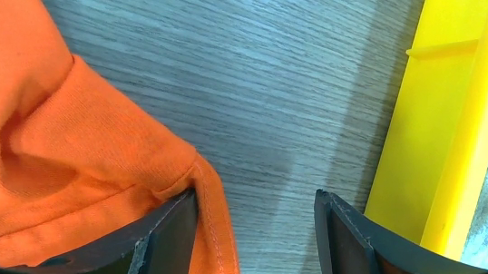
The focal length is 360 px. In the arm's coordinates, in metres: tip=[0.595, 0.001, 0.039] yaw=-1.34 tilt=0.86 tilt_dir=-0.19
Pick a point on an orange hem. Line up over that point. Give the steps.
Orange hem: pixel (216, 239)
Going straight down, the gripper lands at: (240, 193)
Gap right in the picture ≈ -0.014 m
Gap up in the picture ≈ -0.018 m
Picture right, in the arm's axes = (cos(yaw), sin(yaw)) = (cos(-1.34), sin(-1.34)) = (0.229, -0.973)
Picture up, in the arm's axes = (-sin(yaw), cos(yaw)) = (0.973, 0.229)
Move = gap right * picture right + gap up * picture up = -0.014 * (0.229, -0.973) + (-0.018) * (0.973, 0.229) = (-0.021, 0.010) m
Target = tip + move = (0.595, 0.001) + (-0.021, 0.010) = (0.574, 0.011) m
Distance to move = sqrt((-0.021)^2 + 0.010^2) = 0.023 m
Lined up to begin with (within 0.02 m)? 0.023 >= 0.02, so no
